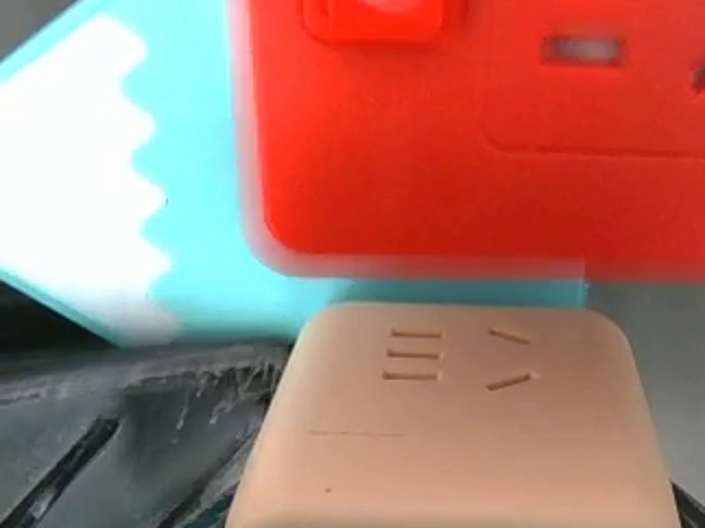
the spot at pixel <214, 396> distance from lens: 6 inches
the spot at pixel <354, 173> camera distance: 4 inches
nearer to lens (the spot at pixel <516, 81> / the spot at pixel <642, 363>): the spot at pixel <516, 81>
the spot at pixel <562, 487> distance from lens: 4 inches
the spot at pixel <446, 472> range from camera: 4 inches
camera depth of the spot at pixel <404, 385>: 5 inches
